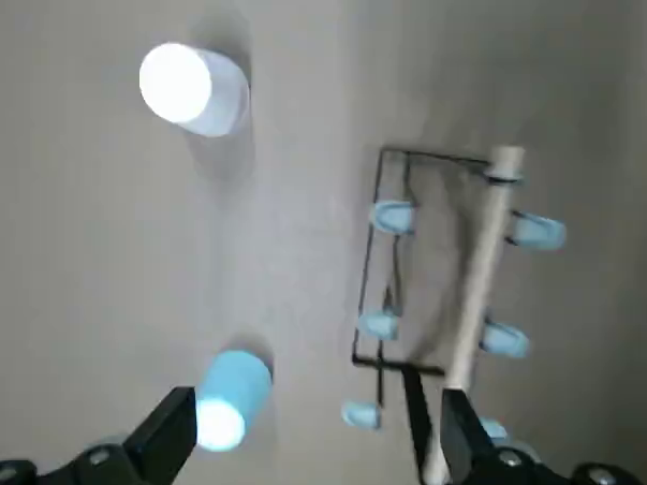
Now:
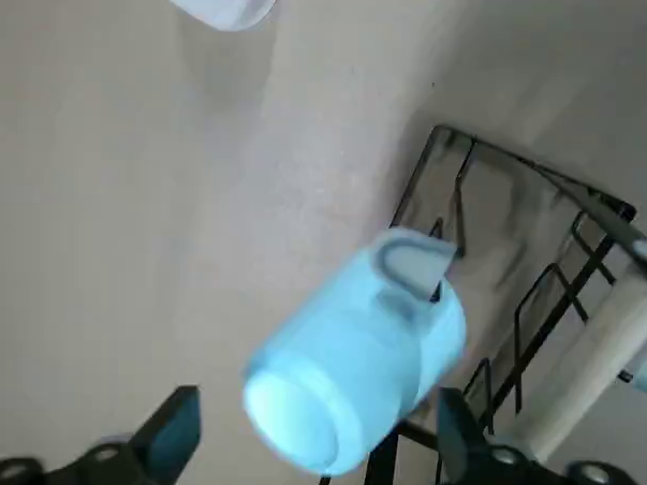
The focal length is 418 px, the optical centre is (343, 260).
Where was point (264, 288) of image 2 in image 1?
[291, 302]
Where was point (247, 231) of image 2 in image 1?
[267, 264]
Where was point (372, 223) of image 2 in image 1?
[355, 230]
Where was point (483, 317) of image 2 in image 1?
[452, 272]
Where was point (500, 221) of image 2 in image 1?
[440, 202]
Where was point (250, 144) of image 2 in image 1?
[255, 201]
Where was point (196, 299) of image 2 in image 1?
[242, 329]
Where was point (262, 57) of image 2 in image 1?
[249, 141]
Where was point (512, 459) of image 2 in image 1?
on the gripper
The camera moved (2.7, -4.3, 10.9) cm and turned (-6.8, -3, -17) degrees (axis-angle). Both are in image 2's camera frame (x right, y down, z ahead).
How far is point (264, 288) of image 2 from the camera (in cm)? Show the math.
In image 1: (291, 302)
Lens distortion: small
With the camera's turn undone = (291, 302) rotated by (6.8, 3, 17) degrees = (310, 239)
Parallax in y = 239 − 288 = -49 px
Pixels from centre = 239 − 260 = -21 px
Depth = (focal length × move down − pixels from centre × move ahead) / parallax = (418 × (-4.3) − (-21) × 10.9) / (-49) = (-1797.4 − (-228.9)) / (-49) = -1568.5 / (-49) = 32.0 cm
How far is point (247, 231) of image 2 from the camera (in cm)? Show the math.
In image 1: (267, 264)
Lens distortion: small
With the camera's turn undone = (267, 264) rotated by (6.8, 3, 17) degrees = (298, 196)
Parallax in x = 298 − 247 = 51 px
Pixels from centre = 298 − 343 = -45 px
Depth = (focal length × move right − pixels from centre × move ahead) / parallax = (418 × 2.7 − (-45) × 10.9) / 51 = (1128.6 − (-490.5)) / 51 = 1619.1 / 51 = 31.7 cm
